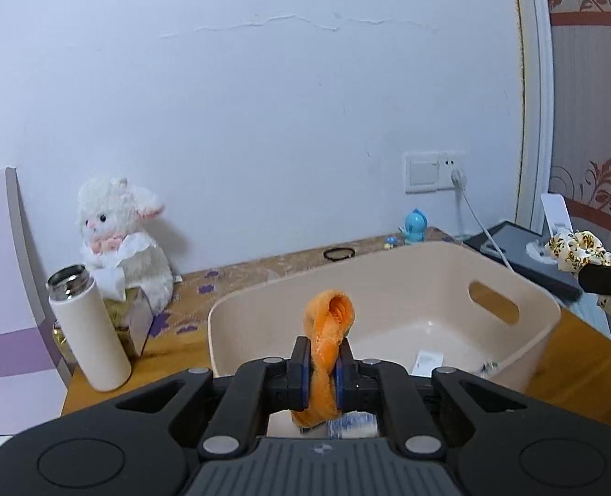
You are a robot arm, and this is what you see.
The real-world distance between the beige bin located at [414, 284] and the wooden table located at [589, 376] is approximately 0.261 meters.
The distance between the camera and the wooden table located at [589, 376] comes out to 0.285 meters.
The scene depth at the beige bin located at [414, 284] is 0.403 meters.
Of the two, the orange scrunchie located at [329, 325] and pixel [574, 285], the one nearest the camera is the orange scrunchie located at [329, 325].
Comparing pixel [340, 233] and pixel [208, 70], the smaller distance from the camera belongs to pixel [208, 70].
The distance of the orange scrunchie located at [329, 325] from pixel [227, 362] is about 0.197 meters.
